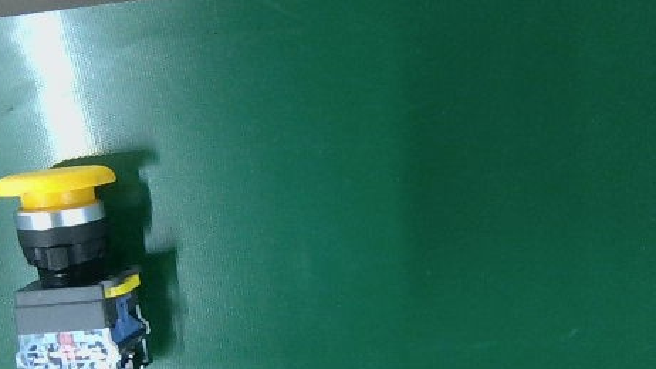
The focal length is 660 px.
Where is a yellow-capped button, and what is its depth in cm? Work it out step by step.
Position in the image: (66, 186)
Edges: (52, 169), (57, 209)
Span in pixels = √((57 - 52)² + (209 - 169)²) = 40 px
True span ≈ 1.3 cm
Distance from the camera = focal length · true span / span in pixels = 660 · 1.3 / 40 = 21.4 cm
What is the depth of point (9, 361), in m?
0.260
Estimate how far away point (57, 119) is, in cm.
24.0
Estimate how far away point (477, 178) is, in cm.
23.2
